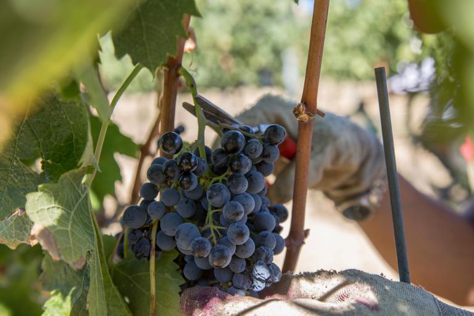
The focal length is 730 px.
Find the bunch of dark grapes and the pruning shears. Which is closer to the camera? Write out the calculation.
Bunch of dark grapes: at (214, 210), depth: about 54.2 cm
Pruning shears: at (231, 120), depth: about 60.3 cm
Comparison: 54.2 < 60.3
Closer: bunch of dark grapes
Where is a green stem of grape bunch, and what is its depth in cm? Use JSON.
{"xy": [197, 112], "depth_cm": 56.1}
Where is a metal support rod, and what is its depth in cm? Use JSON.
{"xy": [392, 174], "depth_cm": 55.6}
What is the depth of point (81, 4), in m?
0.29
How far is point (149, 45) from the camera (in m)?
0.48
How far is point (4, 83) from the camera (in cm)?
28.9
